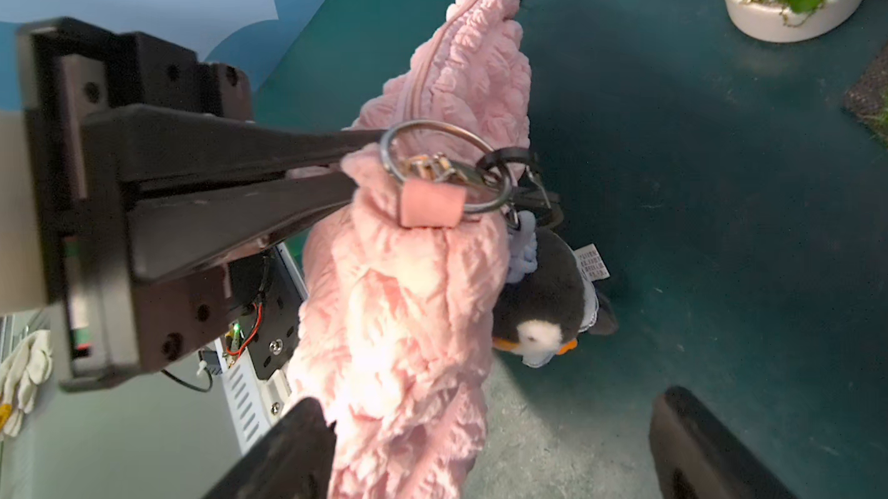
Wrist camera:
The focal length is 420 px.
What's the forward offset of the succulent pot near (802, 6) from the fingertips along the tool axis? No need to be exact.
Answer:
Counting only the direction the gripper points, the succulent pot near (802, 6) is ahead of the jaw tips by 20 cm.
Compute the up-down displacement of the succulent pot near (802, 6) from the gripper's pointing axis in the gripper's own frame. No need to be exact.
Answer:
The TCP, moving up or down in the tool frame to center on the succulent pot near (802, 6), needs to go 7 cm up.
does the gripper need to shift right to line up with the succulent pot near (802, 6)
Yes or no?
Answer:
yes
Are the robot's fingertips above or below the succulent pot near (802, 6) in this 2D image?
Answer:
The robot's fingertips appear below the succulent pot near (802, 6) in the 2D image.
